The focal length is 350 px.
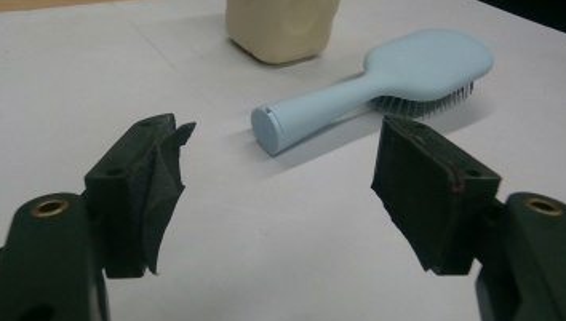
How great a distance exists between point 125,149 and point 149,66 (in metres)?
0.225

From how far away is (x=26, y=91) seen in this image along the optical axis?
234 mm

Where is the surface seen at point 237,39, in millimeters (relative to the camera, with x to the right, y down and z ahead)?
(-42, -111, 315)

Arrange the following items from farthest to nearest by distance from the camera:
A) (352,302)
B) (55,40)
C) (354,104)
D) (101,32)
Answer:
(101,32) > (55,40) > (354,104) > (352,302)

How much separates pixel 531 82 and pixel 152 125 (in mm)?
406

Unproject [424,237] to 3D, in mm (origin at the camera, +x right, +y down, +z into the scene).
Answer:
(36, 20, 90)

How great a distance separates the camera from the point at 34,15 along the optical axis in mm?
320

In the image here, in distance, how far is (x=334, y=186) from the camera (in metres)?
0.215

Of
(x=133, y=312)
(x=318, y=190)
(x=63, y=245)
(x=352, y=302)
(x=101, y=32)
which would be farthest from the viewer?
(x=101, y=32)

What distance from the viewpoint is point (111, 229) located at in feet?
0.248

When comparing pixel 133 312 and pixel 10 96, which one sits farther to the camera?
pixel 10 96

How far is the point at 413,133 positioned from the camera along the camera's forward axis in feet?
0.326

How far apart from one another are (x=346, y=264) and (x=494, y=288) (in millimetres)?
105

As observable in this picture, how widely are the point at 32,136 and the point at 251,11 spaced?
0.186m

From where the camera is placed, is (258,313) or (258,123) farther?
(258,123)

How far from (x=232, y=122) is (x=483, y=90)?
0.250 m

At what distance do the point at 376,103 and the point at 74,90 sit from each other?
23.4 cm

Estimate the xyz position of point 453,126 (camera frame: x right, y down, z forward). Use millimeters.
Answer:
(136, -27, 286)

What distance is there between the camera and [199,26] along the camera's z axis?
353mm

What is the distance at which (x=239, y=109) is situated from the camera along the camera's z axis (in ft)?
0.847

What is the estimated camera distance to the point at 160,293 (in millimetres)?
148

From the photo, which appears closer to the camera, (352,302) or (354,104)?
(352,302)

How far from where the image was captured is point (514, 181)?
0.811 ft
